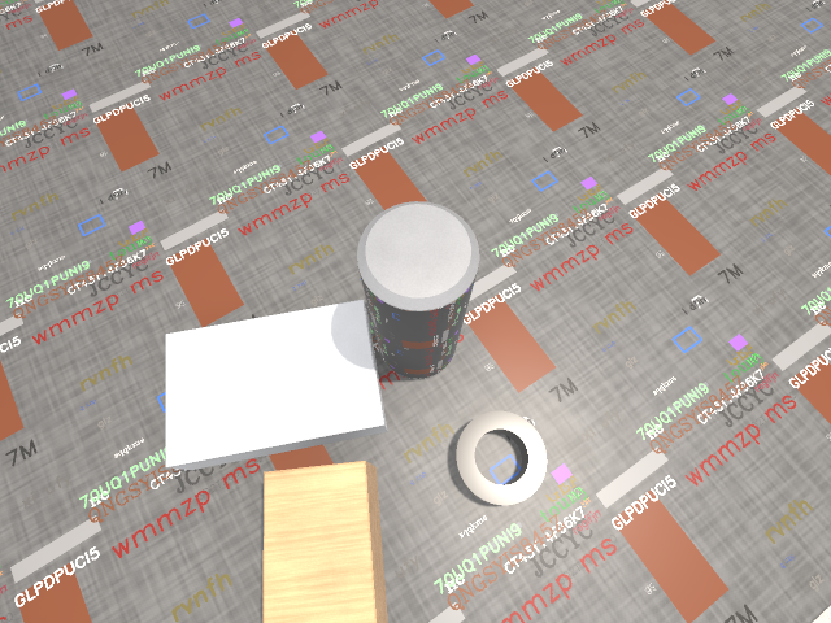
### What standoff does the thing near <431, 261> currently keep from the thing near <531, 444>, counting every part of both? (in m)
Around 0.038 m

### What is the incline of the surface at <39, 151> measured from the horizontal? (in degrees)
Around 0 degrees

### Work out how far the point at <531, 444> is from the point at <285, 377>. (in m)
Around 0.153 m

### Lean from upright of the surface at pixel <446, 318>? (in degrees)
Around 0 degrees

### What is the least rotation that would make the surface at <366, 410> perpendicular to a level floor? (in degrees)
Around 90 degrees

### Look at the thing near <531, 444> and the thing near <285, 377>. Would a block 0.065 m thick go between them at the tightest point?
No

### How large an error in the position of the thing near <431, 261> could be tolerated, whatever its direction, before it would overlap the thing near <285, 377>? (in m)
Around 0.003 m

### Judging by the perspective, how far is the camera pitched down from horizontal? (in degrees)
Around 69 degrees

